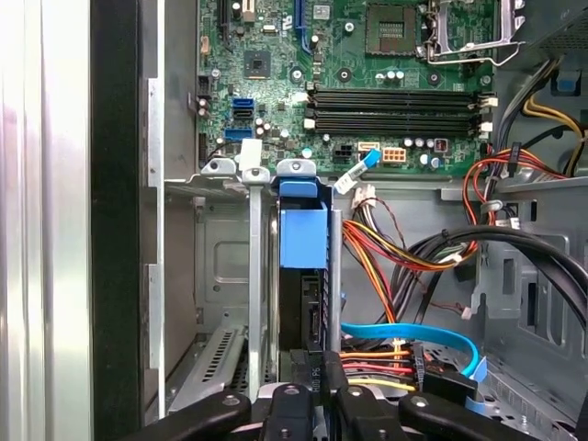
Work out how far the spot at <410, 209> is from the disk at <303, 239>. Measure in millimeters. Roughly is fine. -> approximately 184 mm
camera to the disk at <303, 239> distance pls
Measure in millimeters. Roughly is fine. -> approximately 162 mm
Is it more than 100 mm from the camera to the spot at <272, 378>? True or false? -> true
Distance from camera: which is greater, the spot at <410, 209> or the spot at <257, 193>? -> the spot at <410, 209>
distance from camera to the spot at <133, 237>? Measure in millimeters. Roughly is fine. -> approximately 145 mm
